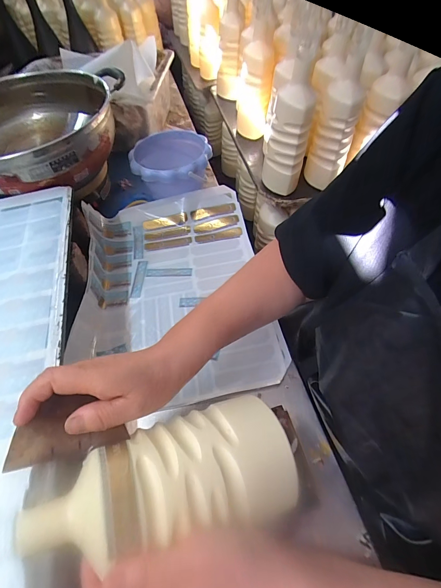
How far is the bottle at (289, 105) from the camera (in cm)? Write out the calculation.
Edges: (308, 33), (275, 194)
Real span ~ 30.2 cm
Apparent span = sqrt((308 - 275)**2 + (194 - 33)**2) = 164 px
Focal length ~ 300 px
Distance from the camera = focal length * real span / apparent span = 300 * 30.2 / 164 = 55.2 cm
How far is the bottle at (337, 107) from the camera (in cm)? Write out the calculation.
Edges: (365, 25), (319, 190)
Real span ~ 32.1 cm
Apparent span = sqrt((365 - 319)**2 + (190 - 25)**2) = 171 px
Distance from the camera = focal length * real span / apparent span = 300 * 32.1 / 171 = 56.3 cm
